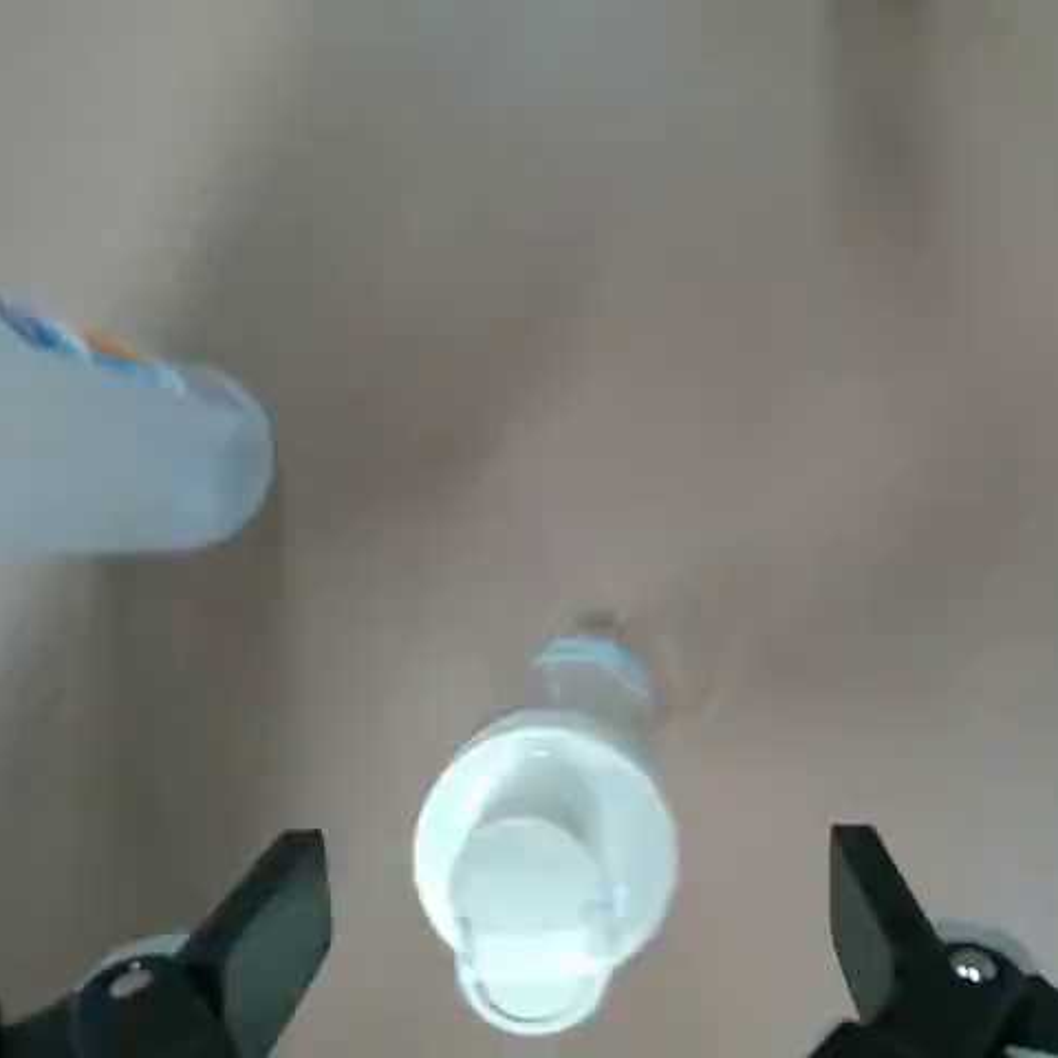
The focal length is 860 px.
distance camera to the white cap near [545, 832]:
20.4 centimeters
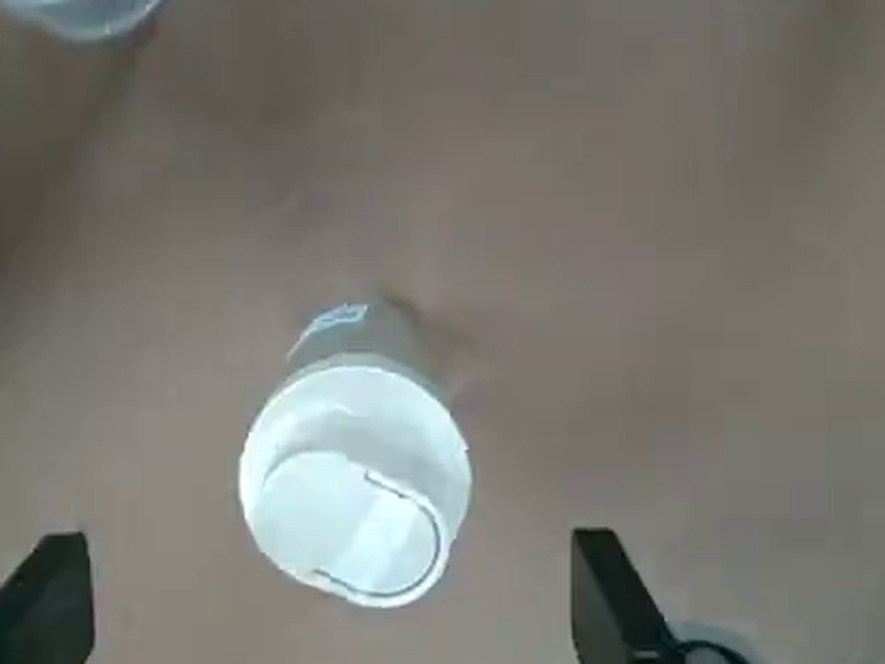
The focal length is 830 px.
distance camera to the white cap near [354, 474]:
17.7 centimeters
